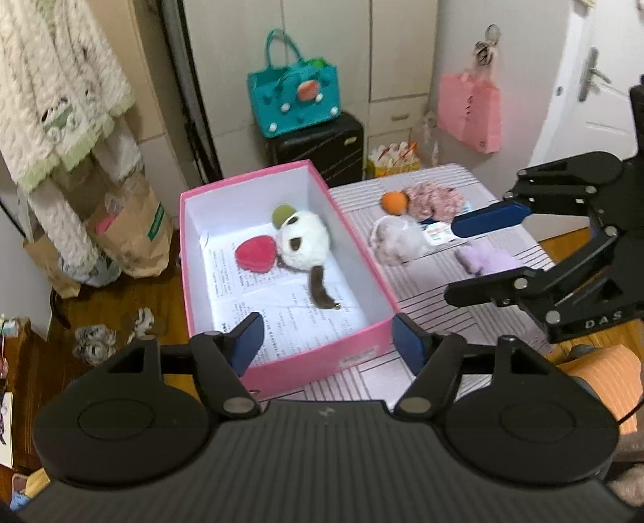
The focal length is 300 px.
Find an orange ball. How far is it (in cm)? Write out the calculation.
Location: (394, 202)
Opposite edges: (381, 203), (407, 203)
Size in pixels = 407 − 381 = 26 px
Actual size ≈ 4.6 cm
Depth = focal length × actual size / size in pixels = 300 × 4.6 / 26 = 53.1 cm
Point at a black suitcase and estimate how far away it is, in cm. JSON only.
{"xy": [334, 146], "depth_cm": 103.0}
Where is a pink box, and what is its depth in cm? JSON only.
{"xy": [233, 207], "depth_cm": 45.7}
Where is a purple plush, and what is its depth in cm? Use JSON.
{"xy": [479, 258], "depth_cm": 41.4}
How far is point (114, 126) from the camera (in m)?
0.833
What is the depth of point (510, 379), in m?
0.063
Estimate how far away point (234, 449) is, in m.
0.043
